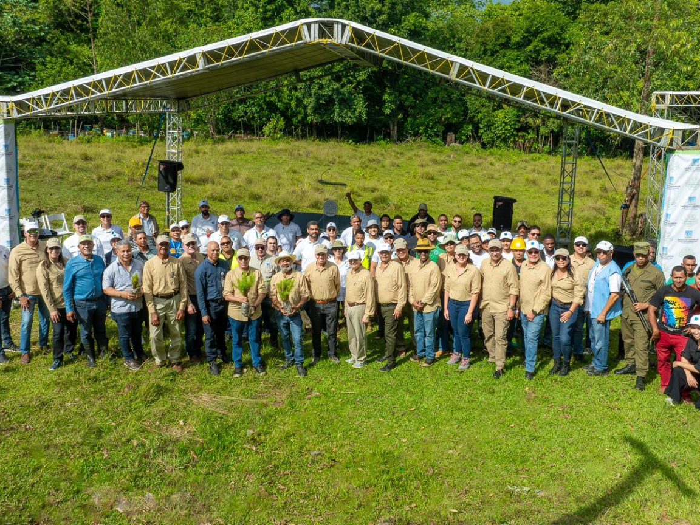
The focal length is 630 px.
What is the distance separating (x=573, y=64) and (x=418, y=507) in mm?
15608

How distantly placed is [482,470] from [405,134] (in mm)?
37734

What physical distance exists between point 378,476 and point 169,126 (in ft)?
42.1

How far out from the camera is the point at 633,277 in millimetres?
8340

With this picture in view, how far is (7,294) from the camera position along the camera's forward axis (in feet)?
28.8

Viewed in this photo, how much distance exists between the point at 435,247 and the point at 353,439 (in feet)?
13.0

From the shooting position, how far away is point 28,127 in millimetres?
36388

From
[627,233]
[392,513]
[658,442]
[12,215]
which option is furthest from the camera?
[627,233]

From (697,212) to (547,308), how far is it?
11.0 feet

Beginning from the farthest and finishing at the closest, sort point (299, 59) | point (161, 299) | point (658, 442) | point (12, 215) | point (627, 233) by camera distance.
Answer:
1. point (627, 233)
2. point (299, 59)
3. point (12, 215)
4. point (161, 299)
5. point (658, 442)

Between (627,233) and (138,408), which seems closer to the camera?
(138,408)

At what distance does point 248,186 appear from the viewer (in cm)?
2295

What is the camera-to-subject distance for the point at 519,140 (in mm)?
41105

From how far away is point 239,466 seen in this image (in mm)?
6530

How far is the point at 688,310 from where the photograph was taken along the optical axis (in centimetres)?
772

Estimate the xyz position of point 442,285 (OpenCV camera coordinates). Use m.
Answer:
(1.33, 0.34, 9.00)

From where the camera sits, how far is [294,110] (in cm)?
3947

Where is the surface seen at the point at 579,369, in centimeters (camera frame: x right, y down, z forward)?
(325, 152, 885)

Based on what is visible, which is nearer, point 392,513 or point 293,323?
point 392,513

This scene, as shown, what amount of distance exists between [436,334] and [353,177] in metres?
17.9

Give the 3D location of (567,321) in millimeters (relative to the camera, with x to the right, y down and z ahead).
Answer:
(2890, 789, 8331)

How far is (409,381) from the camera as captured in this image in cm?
855
